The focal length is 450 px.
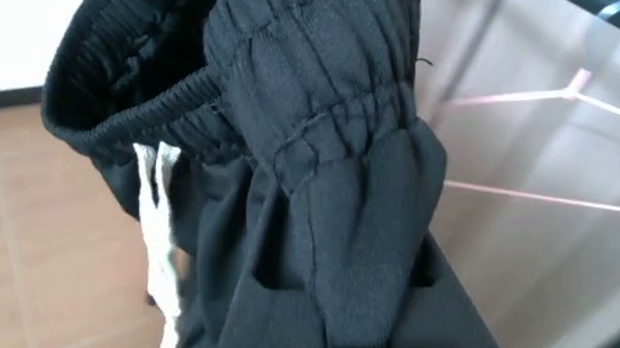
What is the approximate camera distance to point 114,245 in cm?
144.8

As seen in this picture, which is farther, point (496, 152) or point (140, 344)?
point (140, 344)

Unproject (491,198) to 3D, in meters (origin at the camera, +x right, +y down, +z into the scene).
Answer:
(0.339, 0.046, 0.851)

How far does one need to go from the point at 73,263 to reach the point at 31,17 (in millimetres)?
1025

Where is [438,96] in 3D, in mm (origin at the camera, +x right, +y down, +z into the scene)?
(247, -149, 872)

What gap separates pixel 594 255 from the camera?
71.7 centimetres

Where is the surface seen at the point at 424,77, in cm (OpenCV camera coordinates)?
(22.4, -19.1, 88.7)

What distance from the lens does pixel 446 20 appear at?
2.706 feet

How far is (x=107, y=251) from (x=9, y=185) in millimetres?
440

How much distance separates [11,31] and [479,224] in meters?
1.838

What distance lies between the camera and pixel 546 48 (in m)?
0.690

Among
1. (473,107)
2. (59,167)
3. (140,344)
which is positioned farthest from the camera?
(59,167)

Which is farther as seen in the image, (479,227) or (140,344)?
(140,344)

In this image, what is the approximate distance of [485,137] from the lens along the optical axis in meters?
0.824

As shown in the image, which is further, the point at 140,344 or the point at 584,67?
the point at 140,344

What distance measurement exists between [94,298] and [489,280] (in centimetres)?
108.9

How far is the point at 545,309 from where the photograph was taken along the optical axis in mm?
821

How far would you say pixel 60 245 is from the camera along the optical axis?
1.388 metres

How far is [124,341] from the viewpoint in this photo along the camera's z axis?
1246 mm

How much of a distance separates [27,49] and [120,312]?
116.6cm

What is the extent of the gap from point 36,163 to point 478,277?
1531mm

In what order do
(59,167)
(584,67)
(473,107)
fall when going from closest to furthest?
(584,67), (473,107), (59,167)

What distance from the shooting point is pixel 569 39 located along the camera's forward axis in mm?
661
